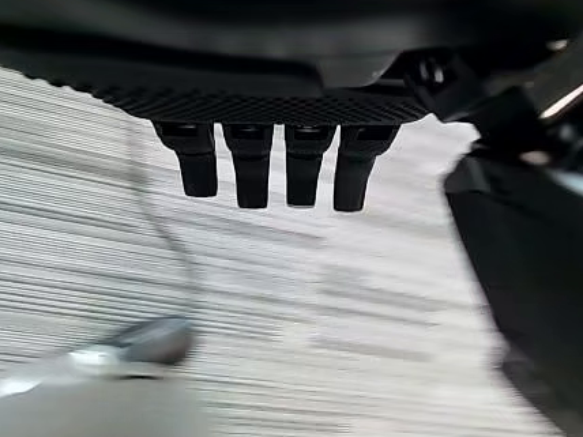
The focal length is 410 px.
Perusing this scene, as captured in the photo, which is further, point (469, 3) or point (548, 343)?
point (548, 343)

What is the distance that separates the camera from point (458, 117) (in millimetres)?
75

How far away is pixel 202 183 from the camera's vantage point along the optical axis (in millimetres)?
192

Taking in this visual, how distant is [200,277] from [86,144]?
24.2cm

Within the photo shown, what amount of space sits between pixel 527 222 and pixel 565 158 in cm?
1.2

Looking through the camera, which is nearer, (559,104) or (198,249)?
(559,104)

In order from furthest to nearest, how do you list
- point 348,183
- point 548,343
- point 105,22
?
point 348,183 → point 548,343 → point 105,22

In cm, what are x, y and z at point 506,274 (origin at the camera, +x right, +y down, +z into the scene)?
(4.3, 1.1, 8.4)

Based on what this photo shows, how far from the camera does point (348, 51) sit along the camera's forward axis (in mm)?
62

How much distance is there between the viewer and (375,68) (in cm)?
6.7

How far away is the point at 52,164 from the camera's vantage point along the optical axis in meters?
0.551

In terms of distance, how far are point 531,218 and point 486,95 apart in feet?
0.070

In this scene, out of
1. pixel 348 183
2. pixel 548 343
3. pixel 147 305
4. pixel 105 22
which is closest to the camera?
pixel 105 22

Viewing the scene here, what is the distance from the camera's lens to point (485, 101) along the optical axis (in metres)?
0.067

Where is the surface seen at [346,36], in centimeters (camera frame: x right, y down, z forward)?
(0.8, -2.7, 5.9)

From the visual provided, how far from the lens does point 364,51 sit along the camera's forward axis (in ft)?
0.206

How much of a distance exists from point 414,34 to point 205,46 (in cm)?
3.2

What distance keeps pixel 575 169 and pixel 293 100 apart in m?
0.053

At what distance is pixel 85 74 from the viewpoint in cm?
6.7

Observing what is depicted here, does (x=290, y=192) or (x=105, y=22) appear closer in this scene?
(x=105, y=22)

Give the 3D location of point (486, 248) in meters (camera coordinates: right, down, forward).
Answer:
(0.038, 0.006, 0.081)

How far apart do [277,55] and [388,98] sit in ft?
0.100

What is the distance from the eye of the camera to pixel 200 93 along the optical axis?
7.9 centimetres
